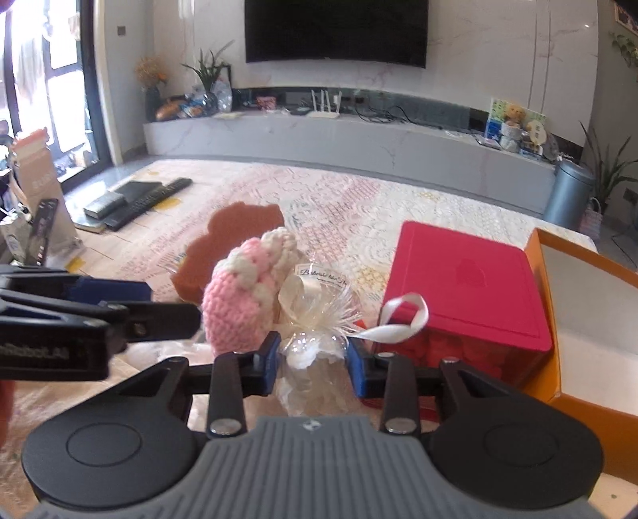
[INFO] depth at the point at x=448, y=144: 1.452 m
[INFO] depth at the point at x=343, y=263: 0.390 m
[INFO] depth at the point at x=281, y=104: 1.900 m
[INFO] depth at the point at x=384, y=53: 1.383 m
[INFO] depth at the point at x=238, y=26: 1.560 m
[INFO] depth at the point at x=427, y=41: 1.302 m
